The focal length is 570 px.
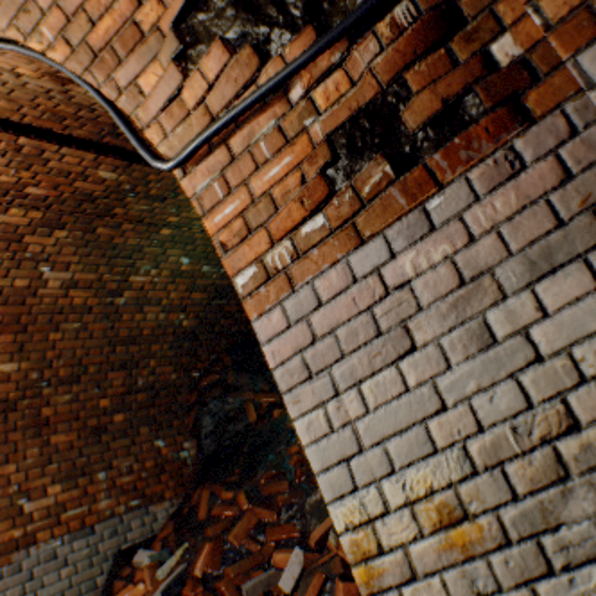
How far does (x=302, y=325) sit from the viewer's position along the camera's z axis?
1962 mm

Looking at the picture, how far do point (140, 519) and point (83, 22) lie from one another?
18.1ft

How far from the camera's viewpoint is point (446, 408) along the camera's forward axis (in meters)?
1.65

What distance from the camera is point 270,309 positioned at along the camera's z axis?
205 cm

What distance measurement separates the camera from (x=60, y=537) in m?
6.00

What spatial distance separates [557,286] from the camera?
1.44 metres

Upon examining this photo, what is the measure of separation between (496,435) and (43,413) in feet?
18.4

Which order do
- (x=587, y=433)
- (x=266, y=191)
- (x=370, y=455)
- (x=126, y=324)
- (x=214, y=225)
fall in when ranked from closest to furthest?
1. (x=587, y=433)
2. (x=370, y=455)
3. (x=266, y=191)
4. (x=214, y=225)
5. (x=126, y=324)

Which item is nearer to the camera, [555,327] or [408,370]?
[555,327]

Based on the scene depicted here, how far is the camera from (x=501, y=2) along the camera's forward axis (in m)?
1.49

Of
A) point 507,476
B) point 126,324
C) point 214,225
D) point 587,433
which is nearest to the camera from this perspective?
point 587,433

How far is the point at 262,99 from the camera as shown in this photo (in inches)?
76.9

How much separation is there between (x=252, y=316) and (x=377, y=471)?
682 millimetres

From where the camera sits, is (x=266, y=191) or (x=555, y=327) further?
(x=266, y=191)

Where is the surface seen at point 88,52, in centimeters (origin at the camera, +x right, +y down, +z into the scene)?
(-85, -103, 238)

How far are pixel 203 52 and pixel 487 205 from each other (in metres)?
1.25

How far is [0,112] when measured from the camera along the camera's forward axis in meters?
4.15

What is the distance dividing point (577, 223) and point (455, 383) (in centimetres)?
56

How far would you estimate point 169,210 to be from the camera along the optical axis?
594 centimetres

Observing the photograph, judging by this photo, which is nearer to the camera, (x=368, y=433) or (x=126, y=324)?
(x=368, y=433)

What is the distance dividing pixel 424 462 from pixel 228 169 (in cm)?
122

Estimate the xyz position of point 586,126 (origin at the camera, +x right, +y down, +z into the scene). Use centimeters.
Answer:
(75, -45, 137)

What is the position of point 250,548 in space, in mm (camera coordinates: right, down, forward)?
(-349, 2026, 5125)
